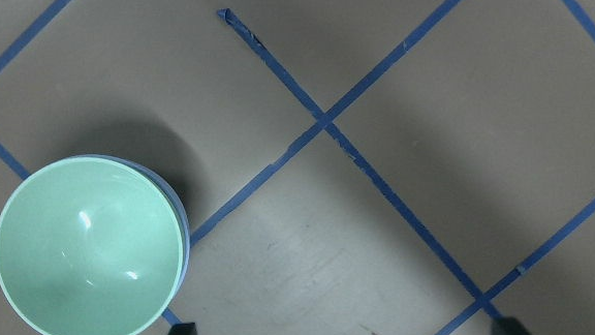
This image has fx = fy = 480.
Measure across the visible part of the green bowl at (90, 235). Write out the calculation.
True span ≈ 14.9 cm
Edge pixels: (21, 184), (155, 318)
Span in the image = √((155 − 21)² + (318 − 184)²) = 190 px
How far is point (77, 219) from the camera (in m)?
0.442
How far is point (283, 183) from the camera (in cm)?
45.6
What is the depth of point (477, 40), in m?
0.442
